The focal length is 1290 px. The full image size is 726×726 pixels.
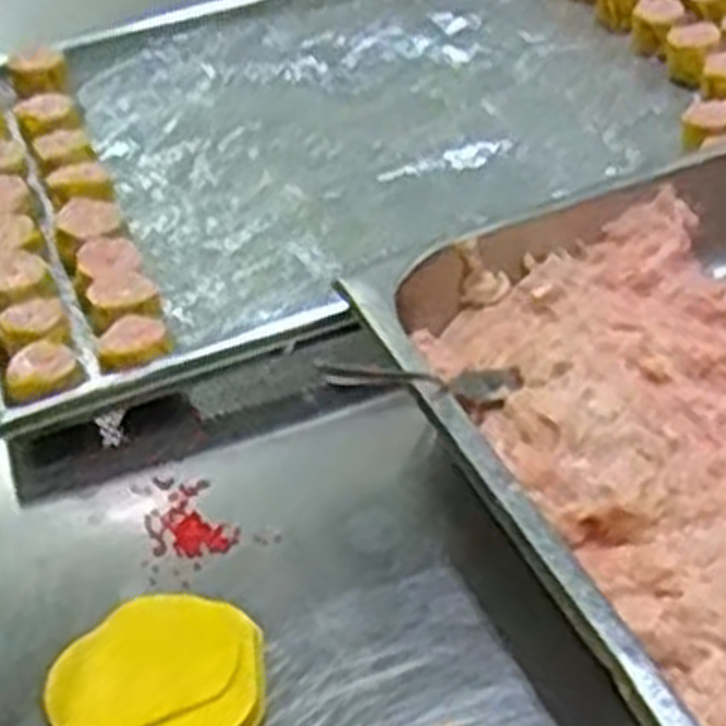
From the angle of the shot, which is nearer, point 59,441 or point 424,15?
point 59,441

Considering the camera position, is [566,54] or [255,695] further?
[566,54]

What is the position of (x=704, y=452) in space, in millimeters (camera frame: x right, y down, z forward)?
(151, 39, 562)

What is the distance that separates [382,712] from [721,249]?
353 millimetres

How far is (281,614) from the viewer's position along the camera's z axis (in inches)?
22.35

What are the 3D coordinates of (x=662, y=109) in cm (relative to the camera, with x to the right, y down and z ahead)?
(19.9, -16.8, 86.2)

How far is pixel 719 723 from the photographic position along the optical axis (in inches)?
17.34

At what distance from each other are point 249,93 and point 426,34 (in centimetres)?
14.0

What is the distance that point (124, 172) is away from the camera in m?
0.875

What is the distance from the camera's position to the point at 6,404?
0.668 metres

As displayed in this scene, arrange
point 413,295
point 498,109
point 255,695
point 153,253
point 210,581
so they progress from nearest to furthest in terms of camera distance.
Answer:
point 255,695 → point 210,581 → point 413,295 → point 153,253 → point 498,109

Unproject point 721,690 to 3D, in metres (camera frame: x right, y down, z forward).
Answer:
(0.128, 0.117, 0.450)

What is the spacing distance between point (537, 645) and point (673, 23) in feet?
1.726

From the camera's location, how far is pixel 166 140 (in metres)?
0.905

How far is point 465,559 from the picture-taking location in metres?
0.580

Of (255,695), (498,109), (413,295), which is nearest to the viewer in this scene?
(255,695)

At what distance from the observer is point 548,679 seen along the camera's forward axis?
0.520 meters

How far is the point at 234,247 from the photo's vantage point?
80.4 centimetres

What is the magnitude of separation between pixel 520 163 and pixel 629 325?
24.0cm

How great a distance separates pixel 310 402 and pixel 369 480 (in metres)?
0.079

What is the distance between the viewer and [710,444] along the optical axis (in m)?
0.567

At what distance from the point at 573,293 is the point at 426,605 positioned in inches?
7.07

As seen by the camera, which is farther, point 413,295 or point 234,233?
point 234,233
